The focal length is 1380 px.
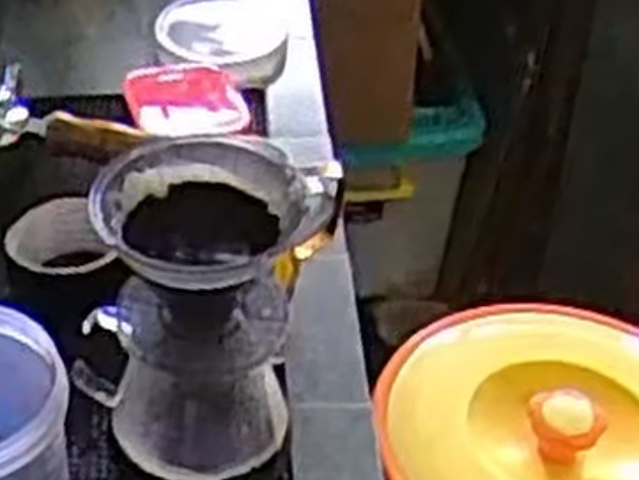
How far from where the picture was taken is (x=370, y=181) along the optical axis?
202.0 cm

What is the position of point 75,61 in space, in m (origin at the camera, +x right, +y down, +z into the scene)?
(-0.215, -0.157, 1.201)

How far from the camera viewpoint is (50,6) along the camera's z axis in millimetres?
1266

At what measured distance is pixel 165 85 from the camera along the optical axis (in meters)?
1.121

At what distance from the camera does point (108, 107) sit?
3.561 feet

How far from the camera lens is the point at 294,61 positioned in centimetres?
118.5

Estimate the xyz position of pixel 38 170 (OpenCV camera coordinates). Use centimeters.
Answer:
(-21.4, -5.3, 103.6)

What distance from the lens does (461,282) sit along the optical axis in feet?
7.356

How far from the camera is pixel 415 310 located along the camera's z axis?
223.1cm

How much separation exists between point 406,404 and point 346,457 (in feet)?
0.631

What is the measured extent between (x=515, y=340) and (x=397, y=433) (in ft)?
0.526

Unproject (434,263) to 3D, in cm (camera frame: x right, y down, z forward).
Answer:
(17.8, 3.7, 218.7)

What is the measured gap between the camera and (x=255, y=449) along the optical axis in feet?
2.592

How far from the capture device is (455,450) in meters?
1.055
